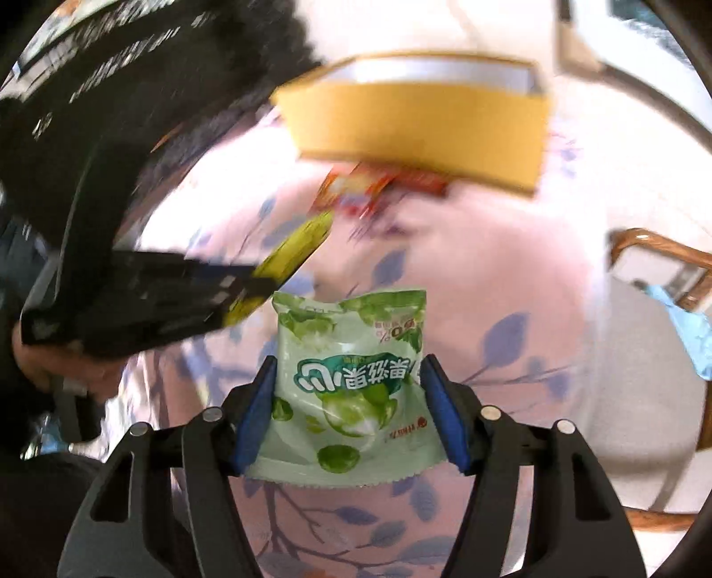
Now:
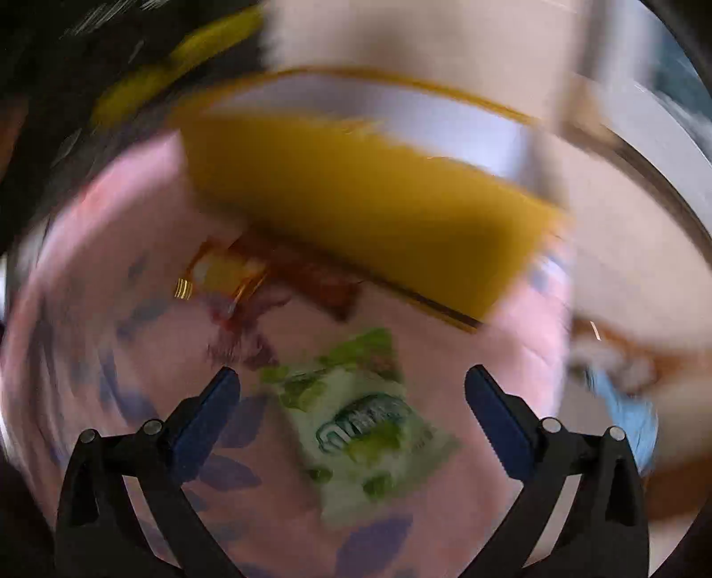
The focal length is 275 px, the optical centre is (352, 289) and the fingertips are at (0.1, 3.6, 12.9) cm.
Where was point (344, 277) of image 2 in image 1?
[437, 178]
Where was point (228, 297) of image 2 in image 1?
[362, 198]
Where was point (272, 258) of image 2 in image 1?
[385, 172]
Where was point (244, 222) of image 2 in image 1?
[353, 159]
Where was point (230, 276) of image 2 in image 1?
[359, 186]
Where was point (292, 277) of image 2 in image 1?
[402, 182]
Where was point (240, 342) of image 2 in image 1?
[374, 225]
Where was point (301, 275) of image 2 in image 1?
[408, 181]
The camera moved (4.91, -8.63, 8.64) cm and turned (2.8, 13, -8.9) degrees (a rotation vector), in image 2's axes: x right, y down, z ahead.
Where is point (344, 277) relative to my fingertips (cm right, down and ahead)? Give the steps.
Same point in image 1: (437, 178)
Lens distortion: too large to triangulate
Depth by eye: about 20.1 cm
Right of the camera = (x - centre x) * depth / focal length = (344 - 352) * 20.1 / 275 = -0.6 cm
Down from the camera = (y - centre y) * depth / focal length = (277 - 289) * 20.1 / 275 = -0.9 cm
From the fingertips = (right, down, depth) - fingertips = (-0.6, -0.9, 20.1) - (0.1, 3.6, 12.9) = (-0.7, -4.5, 7.2) cm
If I closed now, would that point be between the fingertips? no
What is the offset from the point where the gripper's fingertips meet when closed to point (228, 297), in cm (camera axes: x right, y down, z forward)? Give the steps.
Same point in image 1: (362, 198)
Lens distortion: too large to triangulate
Depth by eye: about 17.5 cm
Right of the camera: about -8.5 cm
Down from the camera: about 0.6 cm
From the fingertips = (right, down, depth) - fingertips = (-8.5, 0.6, 17.5) - (0.1, 3.6, 12.9) = (-8.6, -3.0, 4.6) cm
If I closed now, would that point be between the fingertips? no
